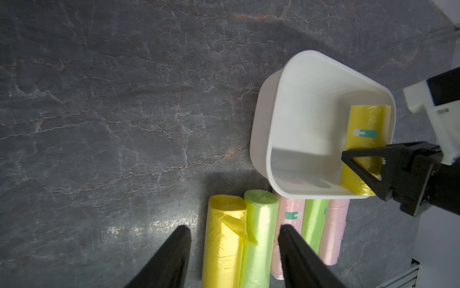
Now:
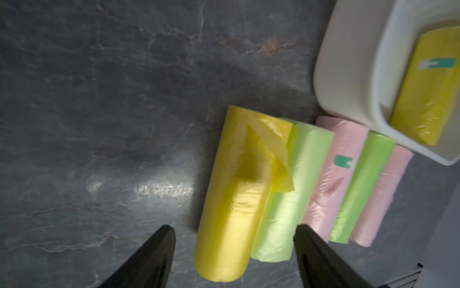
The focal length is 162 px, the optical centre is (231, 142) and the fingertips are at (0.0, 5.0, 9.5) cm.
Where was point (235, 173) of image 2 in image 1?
[216, 247]
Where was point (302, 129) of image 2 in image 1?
[255, 207]
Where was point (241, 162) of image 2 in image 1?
[219, 240]
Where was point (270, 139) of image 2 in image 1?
[234, 224]
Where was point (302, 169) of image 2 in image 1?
[261, 230]
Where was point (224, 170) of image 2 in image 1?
[210, 245]
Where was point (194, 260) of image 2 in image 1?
out of view
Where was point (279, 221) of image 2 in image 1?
[254, 265]
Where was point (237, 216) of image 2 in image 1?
[222, 271]
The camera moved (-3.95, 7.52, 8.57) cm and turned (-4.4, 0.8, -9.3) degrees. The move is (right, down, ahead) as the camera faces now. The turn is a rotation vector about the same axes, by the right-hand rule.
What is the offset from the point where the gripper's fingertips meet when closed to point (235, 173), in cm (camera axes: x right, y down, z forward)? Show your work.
In image 1: (216, 247)
Lens distortion: small, but non-square pixels can throw off triangulation
Depth ≈ 11.3 cm
Right of the camera = (x - centre x) × depth / focal length = (235 - 231) × 11.3 / 162 = 0.3 cm
Down from the camera = (y - centre y) × depth / focal length = (173 - 142) × 11.3 / 162 = 2.2 cm
From the fingertips = (right, down, depth) - fingertips = (0.3, 2.2, 11.3) - (0.0, 5.0, 9.5) = (0.3, -2.8, 1.8) cm
Between the fingers? no
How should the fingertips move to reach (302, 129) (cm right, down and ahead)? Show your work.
In image 1: (255, 207)
Lens distortion: small, but non-square pixels can throw off triangulation
Depth ≈ 12.9 cm
Right of the camera = (x - centre x) × depth / focal length = (302 - 231) × 12.9 / 162 = 5.7 cm
Down from the camera = (y - centre y) × depth / focal length = (129 - 142) × 12.9 / 162 = -1.0 cm
From the fingertips = (right, down, depth) - fingertips = (5.7, -1.0, 12.9) - (0.0, 5.0, 9.5) = (5.7, -6.0, 3.4) cm
Between the fingers? no
